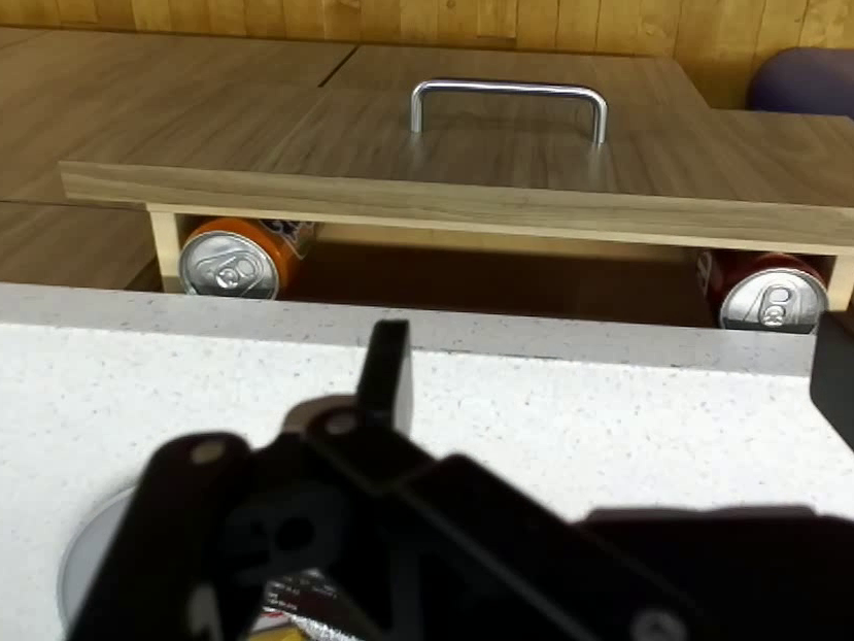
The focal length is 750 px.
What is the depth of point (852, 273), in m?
0.380
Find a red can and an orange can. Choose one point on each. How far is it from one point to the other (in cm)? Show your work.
Red can: pixel (764, 289), depth: about 37.6 cm
Orange can: pixel (242, 252), depth: about 38.8 cm
Offset in the image plane: about 26.6 cm
Depth offset = 38.8 - 37.6 = 1.2 cm
Total distance = sqrt(offset in the image plane^2 + depth offset^2) = sqrt(26.6^2 + 1.2^2) = 26.6 cm
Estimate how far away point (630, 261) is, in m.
0.487
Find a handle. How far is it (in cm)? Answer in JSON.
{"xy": [435, 86], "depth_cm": 40.8}
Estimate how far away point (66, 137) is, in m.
0.676
